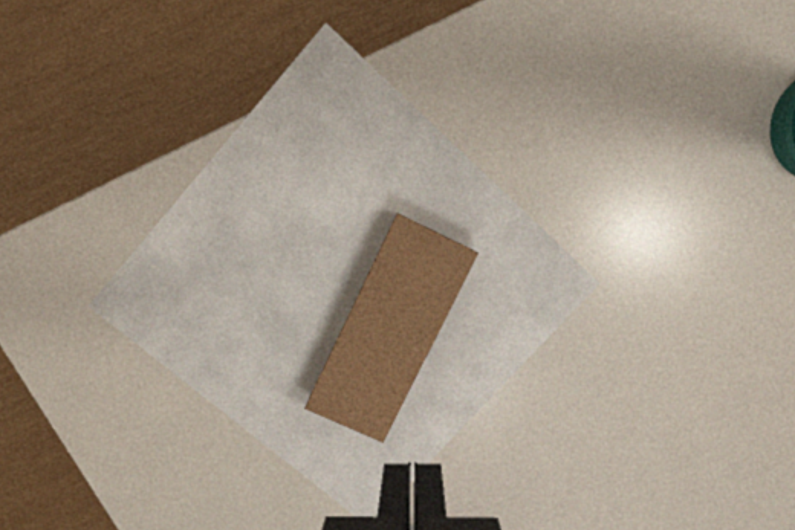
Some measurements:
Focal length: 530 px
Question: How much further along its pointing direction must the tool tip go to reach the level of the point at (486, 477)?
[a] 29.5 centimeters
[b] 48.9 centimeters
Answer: [a] 29.5 centimeters

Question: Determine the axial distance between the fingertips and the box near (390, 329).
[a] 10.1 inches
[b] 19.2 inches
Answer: [a] 10.1 inches

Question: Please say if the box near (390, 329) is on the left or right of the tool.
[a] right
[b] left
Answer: [b] left

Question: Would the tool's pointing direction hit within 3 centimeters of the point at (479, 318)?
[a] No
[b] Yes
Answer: [a] No

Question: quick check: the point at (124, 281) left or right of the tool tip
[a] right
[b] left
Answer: [b] left

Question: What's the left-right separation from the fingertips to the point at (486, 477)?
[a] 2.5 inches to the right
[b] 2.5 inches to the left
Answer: [a] 2.5 inches to the right

